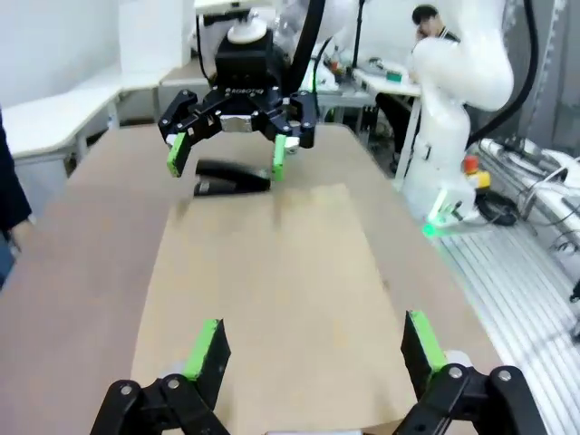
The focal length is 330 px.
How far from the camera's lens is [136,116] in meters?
2.59

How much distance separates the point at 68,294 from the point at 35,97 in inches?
76.93

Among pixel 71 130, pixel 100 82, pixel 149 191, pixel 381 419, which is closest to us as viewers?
pixel 381 419

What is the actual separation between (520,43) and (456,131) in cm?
261.3

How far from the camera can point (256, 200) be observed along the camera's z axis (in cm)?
33.3

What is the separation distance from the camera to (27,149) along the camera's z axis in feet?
2.00

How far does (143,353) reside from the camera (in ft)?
0.62

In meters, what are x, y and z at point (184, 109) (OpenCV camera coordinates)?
(-0.109, -0.116, 0.313)

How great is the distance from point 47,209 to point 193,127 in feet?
1.10

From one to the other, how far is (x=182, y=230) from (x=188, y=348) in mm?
123

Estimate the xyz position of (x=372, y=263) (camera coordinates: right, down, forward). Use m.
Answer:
(0.069, 0.034, 0.270)

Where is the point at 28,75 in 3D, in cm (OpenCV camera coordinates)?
(-156.1, -87.3, 135.7)

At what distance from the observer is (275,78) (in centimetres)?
31.6

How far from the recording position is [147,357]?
0.610 ft

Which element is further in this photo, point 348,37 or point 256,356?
point 348,37

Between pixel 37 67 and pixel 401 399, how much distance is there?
231.9cm

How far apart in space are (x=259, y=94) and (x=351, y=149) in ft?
1.28

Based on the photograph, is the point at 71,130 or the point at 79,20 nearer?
the point at 71,130

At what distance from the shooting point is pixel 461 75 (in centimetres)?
50.3

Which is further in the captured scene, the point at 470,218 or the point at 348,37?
the point at 348,37

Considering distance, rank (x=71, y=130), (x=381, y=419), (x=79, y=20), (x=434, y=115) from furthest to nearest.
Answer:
1. (x=79, y=20)
2. (x=71, y=130)
3. (x=434, y=115)
4. (x=381, y=419)

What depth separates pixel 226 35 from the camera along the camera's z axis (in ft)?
0.99

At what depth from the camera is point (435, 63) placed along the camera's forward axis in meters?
0.56
